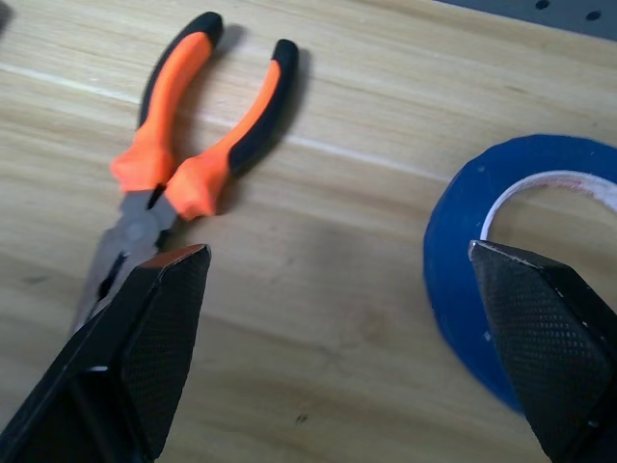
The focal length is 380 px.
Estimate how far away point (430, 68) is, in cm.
17.1
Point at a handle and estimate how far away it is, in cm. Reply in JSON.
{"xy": [196, 185], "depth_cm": 13.9}
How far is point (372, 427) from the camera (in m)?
0.127
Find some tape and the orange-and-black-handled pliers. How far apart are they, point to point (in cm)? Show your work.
Tape: at (579, 164), depth ≈ 15.5 cm
Orange-and-black-handled pliers: at (159, 198), depth ≈ 14.1 cm
Gap across the image ≈ 16.8 cm
Depth gap = 15.5 − 14.1 = 1.4 cm
Straight-line distance = √(gap across the image² + depth gap²) = √(16.8² + 1.4²) = 16.9 cm
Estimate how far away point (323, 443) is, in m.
0.125
